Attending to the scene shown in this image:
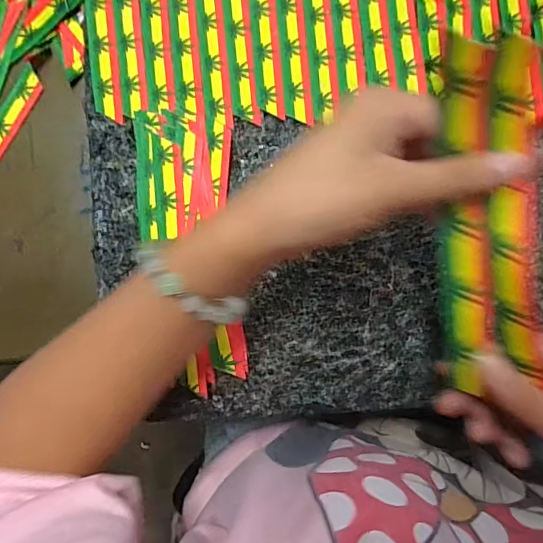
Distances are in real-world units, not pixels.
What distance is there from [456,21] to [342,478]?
0.316 m

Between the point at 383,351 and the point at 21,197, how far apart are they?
0.291 meters

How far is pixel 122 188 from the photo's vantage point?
346 mm

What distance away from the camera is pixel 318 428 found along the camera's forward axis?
1.125 ft

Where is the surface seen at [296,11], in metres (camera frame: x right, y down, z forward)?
(0.020, -0.190, 0.346)

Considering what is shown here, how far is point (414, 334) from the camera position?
1.048ft

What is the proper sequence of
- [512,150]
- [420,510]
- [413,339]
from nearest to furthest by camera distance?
[512,150] < [420,510] < [413,339]

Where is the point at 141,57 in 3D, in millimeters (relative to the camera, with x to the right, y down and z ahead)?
(-94, -155, 351)

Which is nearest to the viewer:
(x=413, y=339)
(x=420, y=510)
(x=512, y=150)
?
(x=512, y=150)

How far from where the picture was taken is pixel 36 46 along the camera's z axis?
0.372 meters

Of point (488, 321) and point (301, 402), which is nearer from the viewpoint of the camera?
point (488, 321)

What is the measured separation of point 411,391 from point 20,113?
35.4 cm

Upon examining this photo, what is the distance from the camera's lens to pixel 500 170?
0.200 metres

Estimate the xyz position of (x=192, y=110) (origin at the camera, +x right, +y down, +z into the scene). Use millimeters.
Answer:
(-55, -115, 342)

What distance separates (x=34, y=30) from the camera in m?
0.371

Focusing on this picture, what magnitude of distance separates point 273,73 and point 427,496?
0.292 metres

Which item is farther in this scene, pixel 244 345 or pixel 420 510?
pixel 244 345

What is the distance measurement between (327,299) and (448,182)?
145 mm

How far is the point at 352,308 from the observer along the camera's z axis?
324mm

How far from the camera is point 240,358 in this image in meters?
0.317

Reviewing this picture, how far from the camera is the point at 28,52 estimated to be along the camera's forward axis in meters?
0.372

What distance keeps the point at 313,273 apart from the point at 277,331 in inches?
1.86
